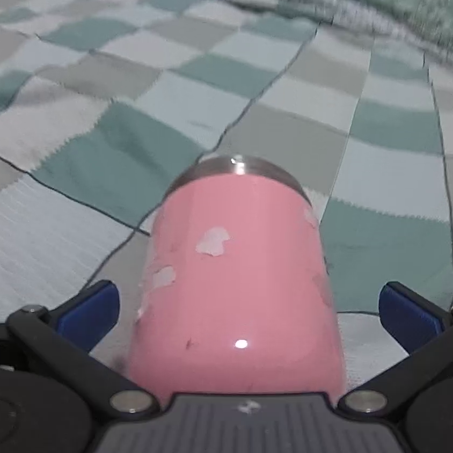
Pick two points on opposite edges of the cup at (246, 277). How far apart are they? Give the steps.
Physical size ≈ 6.8 cm
Opposite edges: (143, 279), (328, 277)
Size in pixels = sqrt((328 - 143)^2 + (279 - 277)^2) = 185 px
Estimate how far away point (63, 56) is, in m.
0.393
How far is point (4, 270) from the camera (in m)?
0.188
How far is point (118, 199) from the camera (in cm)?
25.0
